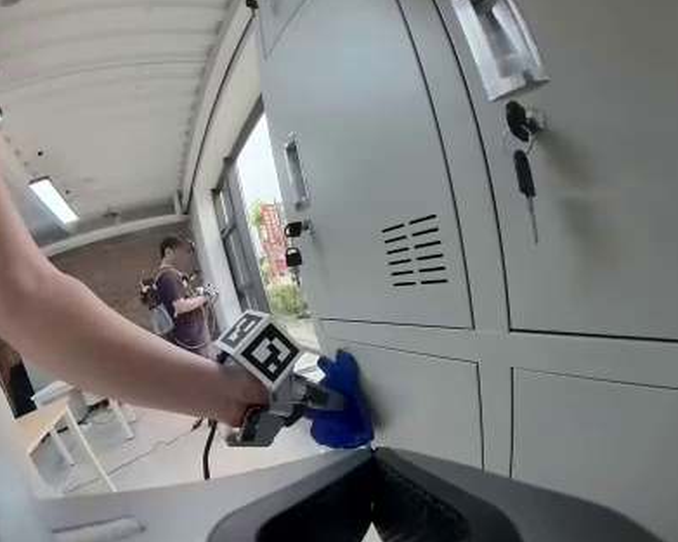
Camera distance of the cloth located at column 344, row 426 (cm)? 34.7 cm
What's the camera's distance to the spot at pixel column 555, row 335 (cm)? 13.8 cm
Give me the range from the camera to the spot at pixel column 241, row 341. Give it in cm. 28.2 cm
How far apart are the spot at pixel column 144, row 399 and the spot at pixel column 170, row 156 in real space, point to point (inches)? 146.7 in
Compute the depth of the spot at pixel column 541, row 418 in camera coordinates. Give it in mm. 147 mm
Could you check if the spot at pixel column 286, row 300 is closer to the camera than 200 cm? no
